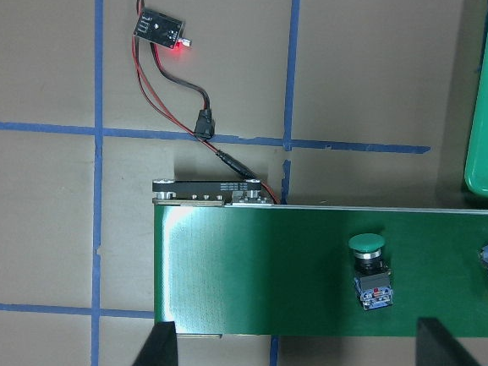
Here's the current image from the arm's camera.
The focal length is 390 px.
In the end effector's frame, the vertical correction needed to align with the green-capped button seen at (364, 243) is 3.5 cm down.
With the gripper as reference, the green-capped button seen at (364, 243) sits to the right.
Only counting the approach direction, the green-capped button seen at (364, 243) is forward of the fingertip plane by 27.1 cm.
